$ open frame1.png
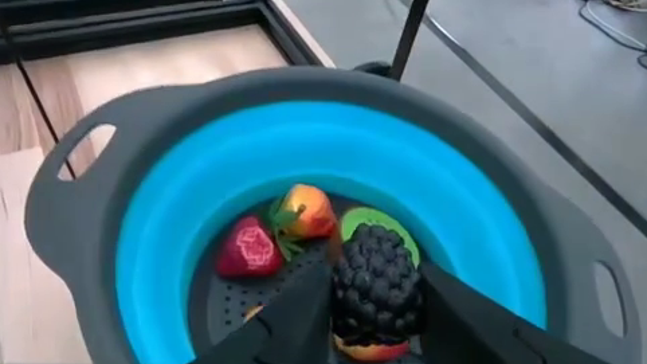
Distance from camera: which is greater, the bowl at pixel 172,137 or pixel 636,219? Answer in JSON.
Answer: {"value": "pixel 636,219"}
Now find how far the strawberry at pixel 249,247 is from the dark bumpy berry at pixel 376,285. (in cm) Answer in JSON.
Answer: {"value_cm": 14}
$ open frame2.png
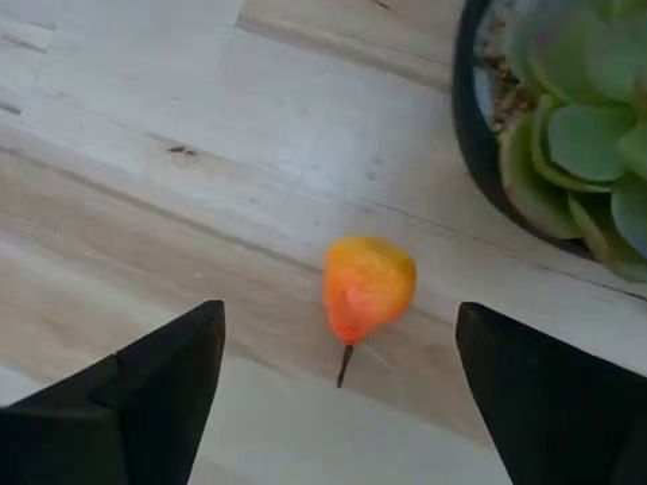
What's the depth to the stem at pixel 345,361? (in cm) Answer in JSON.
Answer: {"value_cm": 16}
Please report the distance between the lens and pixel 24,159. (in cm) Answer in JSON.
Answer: {"value_cm": 17}
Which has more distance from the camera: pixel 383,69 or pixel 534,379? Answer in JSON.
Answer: {"value": "pixel 383,69"}
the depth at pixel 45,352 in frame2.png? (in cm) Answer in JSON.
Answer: {"value_cm": 16}
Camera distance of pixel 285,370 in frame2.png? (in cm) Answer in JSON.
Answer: {"value_cm": 16}
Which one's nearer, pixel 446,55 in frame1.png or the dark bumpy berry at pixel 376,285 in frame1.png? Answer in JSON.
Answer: {"value": "dark bumpy berry at pixel 376,285 in frame1.png"}
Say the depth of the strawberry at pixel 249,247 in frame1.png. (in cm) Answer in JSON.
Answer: {"value_cm": 22}
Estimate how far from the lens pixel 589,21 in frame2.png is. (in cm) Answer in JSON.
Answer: {"value_cm": 10}
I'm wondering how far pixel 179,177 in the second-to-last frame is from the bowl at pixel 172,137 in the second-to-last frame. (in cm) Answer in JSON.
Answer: {"value_cm": 2}
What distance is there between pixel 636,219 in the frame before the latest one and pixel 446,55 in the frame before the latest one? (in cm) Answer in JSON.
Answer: {"value_cm": 105}
